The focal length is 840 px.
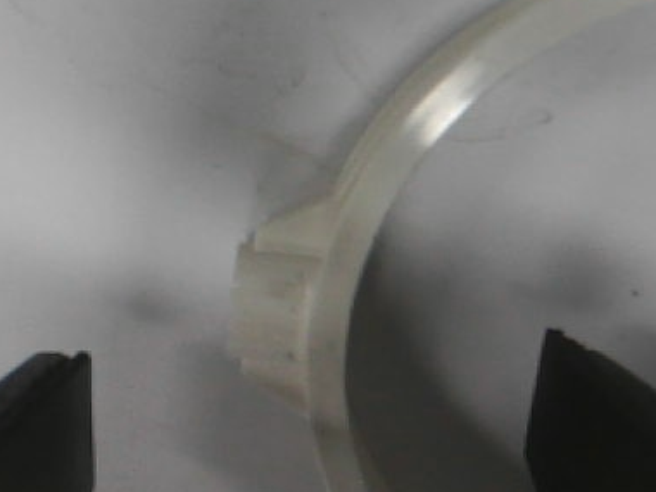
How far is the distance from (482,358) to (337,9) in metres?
0.065

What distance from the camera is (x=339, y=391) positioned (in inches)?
5.16

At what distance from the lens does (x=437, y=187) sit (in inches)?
5.59

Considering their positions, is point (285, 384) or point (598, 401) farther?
point (285, 384)

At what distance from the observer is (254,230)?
0.143 meters

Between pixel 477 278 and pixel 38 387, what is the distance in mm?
75

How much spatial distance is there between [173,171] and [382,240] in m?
0.037

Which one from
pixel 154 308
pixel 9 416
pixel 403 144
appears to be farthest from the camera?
pixel 154 308

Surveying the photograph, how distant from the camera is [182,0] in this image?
0.133m

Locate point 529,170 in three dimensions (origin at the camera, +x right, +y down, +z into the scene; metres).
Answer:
(0.034, -0.013, 0.142)

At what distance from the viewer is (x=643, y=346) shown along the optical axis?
0.150 meters

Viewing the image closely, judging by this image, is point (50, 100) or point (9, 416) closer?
point (9, 416)

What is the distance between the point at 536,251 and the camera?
14.5 centimetres

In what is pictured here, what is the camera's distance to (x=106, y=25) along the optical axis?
5.25 inches

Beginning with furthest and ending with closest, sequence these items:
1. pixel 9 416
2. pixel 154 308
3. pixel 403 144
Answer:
1. pixel 154 308
2. pixel 403 144
3. pixel 9 416

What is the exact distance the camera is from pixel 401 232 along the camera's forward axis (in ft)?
0.471

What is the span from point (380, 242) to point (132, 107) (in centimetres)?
4.7

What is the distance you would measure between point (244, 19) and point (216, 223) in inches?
1.33

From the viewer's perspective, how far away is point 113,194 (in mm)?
140

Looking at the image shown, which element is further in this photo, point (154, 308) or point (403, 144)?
point (154, 308)

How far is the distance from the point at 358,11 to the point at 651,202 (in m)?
0.059

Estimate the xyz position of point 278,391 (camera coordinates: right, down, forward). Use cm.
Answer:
(-0.8, 2.4, 14.0)

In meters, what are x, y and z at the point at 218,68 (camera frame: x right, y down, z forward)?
(-0.018, -0.029, 0.136)
